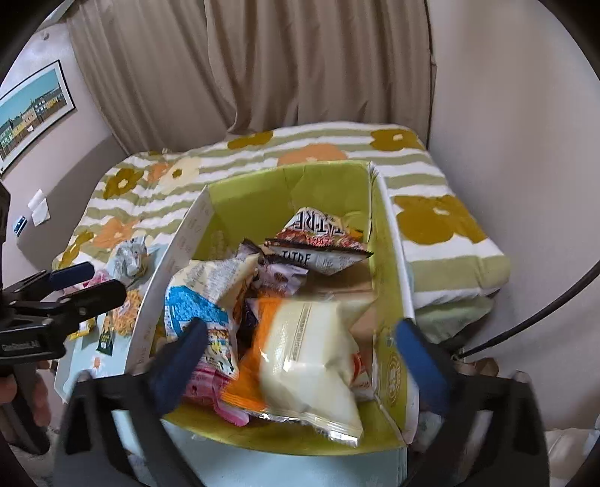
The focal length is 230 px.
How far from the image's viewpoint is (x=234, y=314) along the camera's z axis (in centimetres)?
20.4

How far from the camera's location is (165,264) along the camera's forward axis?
0.784ft

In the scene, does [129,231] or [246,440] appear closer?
[246,440]

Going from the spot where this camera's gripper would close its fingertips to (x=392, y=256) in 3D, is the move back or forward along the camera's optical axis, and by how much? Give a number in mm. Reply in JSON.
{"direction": "forward", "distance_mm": 62}

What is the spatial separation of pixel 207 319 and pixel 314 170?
9.12 inches

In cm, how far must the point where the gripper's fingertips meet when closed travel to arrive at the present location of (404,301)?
7.8

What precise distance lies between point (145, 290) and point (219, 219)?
211 millimetres

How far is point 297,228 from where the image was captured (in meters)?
0.264

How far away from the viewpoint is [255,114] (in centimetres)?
116.2

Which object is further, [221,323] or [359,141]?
[359,141]

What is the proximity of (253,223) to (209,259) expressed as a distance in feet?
0.296

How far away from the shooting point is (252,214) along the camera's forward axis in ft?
1.136

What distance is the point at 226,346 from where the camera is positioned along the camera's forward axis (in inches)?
6.82

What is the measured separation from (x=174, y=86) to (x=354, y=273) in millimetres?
1567

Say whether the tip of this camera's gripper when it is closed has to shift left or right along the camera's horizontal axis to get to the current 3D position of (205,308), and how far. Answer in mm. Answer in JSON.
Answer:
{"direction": "left", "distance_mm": 84}

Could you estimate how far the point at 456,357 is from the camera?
1.711ft

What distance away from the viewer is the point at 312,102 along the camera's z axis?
1.096 meters

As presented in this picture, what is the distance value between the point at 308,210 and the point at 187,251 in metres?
0.166

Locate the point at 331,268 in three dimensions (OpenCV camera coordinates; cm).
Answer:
(3.4, 1.5, 26.4)

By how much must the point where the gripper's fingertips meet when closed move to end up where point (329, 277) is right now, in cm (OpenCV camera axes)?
(3.7, -0.8, 18.0)

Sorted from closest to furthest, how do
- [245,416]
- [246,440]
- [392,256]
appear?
[246,440] → [245,416] → [392,256]

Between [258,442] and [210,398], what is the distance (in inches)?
3.10

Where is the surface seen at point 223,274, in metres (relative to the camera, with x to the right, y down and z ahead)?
(-0.072, 0.017, 0.205)

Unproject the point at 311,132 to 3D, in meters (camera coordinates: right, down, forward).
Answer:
(0.051, -0.610, 1.019)

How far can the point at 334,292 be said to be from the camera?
301 mm

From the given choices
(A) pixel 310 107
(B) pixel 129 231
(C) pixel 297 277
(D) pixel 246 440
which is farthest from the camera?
(A) pixel 310 107
